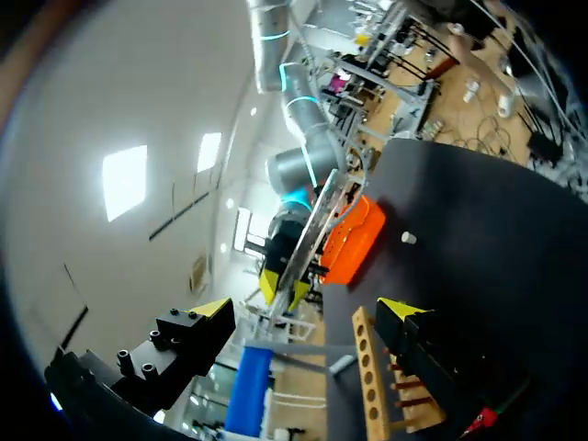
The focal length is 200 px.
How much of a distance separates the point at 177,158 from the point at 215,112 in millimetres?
1045

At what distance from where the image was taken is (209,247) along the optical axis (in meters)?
4.442

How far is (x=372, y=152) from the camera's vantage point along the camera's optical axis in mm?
2123

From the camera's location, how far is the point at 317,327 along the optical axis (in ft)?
9.695

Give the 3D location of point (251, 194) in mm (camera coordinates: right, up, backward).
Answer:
(-1575, 1069, -5636)

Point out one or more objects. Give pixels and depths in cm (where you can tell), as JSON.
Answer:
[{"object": "rack", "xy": [371, 387], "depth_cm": 19.2}, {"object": "held tube", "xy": [309, 239]}]

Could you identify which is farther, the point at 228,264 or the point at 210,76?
the point at 228,264

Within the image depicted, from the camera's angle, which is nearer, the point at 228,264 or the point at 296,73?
the point at 296,73

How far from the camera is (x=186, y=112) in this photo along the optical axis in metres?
1.788

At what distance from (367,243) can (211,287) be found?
555.7cm

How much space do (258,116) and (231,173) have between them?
1658 mm

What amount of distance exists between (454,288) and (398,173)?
38.7 centimetres

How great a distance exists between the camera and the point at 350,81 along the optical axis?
3.266 m

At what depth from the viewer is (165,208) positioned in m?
2.173

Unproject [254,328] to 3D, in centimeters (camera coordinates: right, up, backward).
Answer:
(-125.7, -252.7, -445.5)

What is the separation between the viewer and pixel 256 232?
20.434 feet

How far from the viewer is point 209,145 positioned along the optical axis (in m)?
2.740
